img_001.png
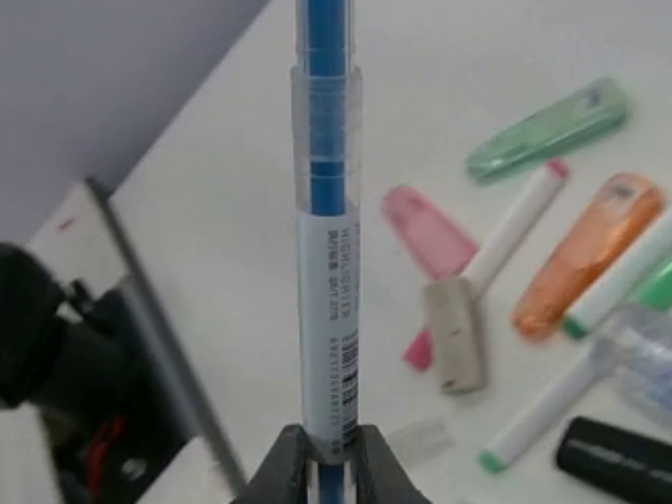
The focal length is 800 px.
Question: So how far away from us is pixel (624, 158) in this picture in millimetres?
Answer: 373 mm

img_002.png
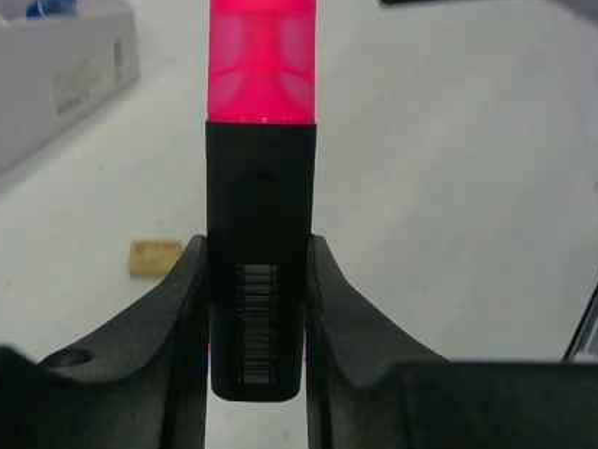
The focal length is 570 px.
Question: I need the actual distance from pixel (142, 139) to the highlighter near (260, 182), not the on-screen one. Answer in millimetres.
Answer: 324 mm

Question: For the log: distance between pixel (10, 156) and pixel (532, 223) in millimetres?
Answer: 386 mm

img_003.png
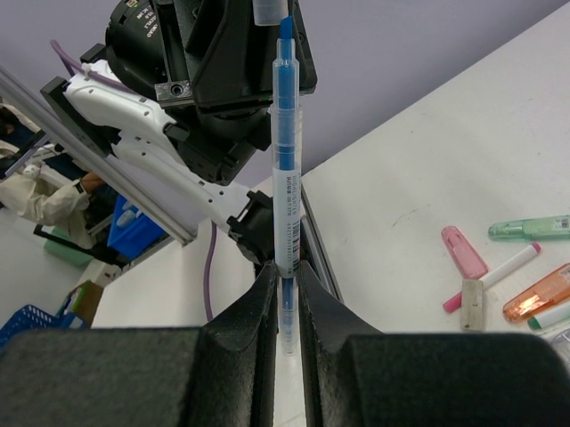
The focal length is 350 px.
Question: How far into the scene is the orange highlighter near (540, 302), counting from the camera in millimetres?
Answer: 339 mm

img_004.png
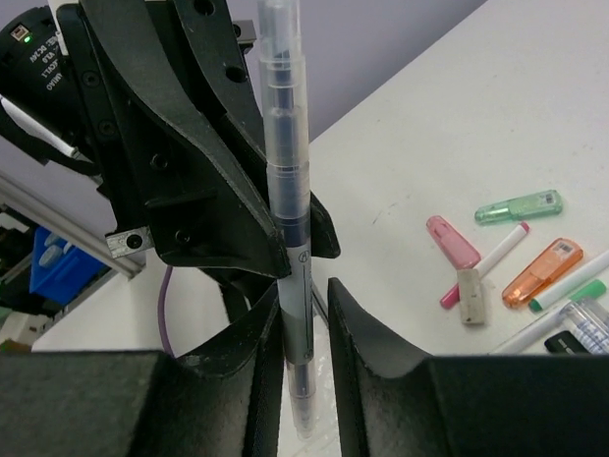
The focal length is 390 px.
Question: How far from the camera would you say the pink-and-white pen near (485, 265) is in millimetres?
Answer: 395 mm

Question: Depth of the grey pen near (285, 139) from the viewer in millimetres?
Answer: 92 mm

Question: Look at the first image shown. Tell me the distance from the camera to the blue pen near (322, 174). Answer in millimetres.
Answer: 115 mm

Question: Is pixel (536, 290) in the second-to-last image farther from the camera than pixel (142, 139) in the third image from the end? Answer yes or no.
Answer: No

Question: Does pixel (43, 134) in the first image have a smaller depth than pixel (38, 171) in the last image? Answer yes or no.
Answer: No

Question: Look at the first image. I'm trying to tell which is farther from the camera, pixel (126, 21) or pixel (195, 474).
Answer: Pixel (126, 21)

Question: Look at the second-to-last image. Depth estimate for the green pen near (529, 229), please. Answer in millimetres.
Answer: 391 mm

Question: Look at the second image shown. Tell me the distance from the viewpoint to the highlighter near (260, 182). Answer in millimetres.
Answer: 126 mm

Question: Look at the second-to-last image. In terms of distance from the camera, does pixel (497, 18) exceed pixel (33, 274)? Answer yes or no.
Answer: No

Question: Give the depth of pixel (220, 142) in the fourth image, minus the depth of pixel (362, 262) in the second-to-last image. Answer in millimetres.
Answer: -395 mm

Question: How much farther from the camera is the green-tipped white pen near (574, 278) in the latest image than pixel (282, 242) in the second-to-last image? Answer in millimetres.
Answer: 210 mm

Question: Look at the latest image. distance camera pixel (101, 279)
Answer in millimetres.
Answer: 843 mm

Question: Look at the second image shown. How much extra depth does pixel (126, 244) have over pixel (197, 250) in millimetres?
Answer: 245 mm

